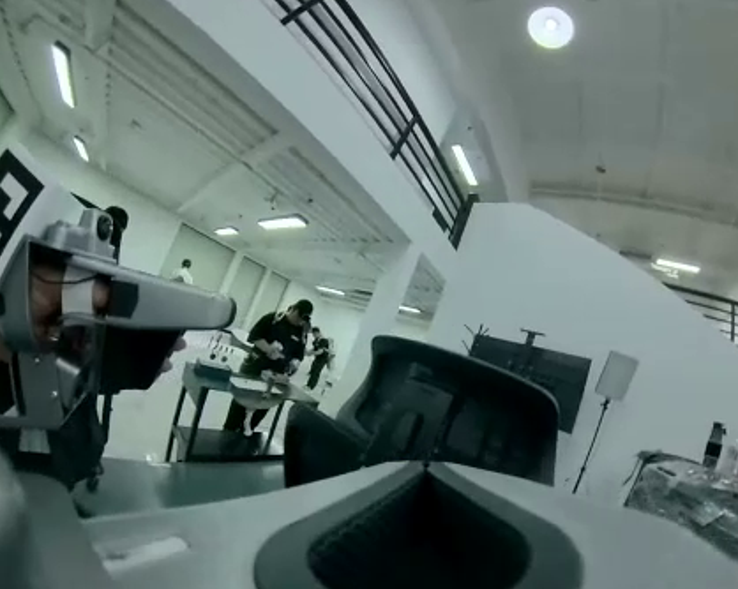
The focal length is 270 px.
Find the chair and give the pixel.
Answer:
[451,404]

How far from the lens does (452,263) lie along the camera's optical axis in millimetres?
3331

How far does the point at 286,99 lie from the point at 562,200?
644.2 centimetres

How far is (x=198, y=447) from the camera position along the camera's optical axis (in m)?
1.525

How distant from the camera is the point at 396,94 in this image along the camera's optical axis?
256.8cm

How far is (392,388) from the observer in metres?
0.372

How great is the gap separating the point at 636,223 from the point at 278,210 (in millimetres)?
7632

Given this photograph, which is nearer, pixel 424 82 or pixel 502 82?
pixel 424 82

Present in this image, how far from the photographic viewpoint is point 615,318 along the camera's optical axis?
1928 millimetres

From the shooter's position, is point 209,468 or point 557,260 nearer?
point 209,468

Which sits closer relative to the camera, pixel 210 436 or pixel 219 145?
pixel 210 436

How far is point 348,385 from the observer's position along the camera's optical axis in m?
2.569

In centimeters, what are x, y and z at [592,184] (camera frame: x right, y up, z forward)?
(485.7, 268.9, 452.2)

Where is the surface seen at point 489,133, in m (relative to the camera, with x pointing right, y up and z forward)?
(1.849, 2.718, 3.767)

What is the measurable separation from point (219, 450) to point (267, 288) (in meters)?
5.770

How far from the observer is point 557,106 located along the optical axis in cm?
364.4

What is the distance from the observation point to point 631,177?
3.713m

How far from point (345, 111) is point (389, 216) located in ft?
3.143
